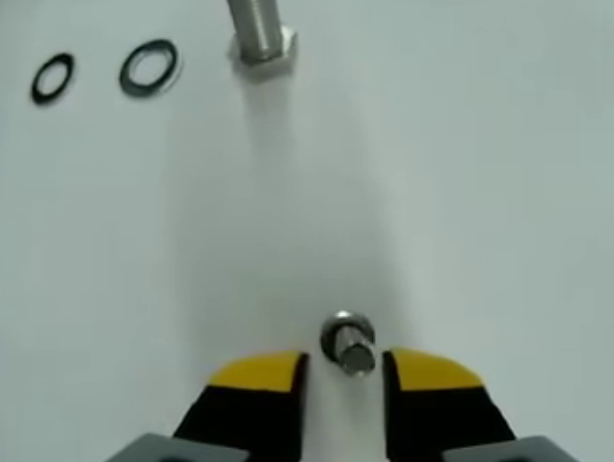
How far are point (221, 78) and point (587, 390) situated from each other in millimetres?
229

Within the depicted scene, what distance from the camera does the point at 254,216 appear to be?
15.4cm

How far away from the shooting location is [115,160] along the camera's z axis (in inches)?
6.42

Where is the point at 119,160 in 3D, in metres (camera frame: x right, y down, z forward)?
(-0.089, -0.031, 0.163)

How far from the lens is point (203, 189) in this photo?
0.517 ft

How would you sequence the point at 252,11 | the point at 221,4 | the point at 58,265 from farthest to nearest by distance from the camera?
the point at 221,4
the point at 58,265
the point at 252,11

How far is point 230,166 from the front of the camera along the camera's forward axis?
0.16 meters

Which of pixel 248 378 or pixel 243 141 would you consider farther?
pixel 243 141

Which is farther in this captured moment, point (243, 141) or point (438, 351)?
point (243, 141)

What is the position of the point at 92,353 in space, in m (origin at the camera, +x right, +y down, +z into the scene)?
(-0.097, 0.058, 0.147)

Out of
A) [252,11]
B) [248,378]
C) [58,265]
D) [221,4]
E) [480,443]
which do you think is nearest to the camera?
[480,443]

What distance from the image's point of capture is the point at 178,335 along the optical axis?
0.15 m

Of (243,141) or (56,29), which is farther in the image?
(56,29)

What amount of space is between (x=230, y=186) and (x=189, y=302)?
0.169 ft

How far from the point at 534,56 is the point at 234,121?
15.9 cm

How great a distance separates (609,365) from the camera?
131mm

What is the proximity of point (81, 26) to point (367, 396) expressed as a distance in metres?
0.25

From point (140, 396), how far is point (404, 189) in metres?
0.14

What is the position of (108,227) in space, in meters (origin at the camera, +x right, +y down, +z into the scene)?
(-0.090, 0.000, 0.157)

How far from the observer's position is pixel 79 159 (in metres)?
0.17

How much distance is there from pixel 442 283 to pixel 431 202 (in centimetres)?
3.4

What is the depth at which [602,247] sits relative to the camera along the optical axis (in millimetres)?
142

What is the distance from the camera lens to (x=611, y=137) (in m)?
0.15
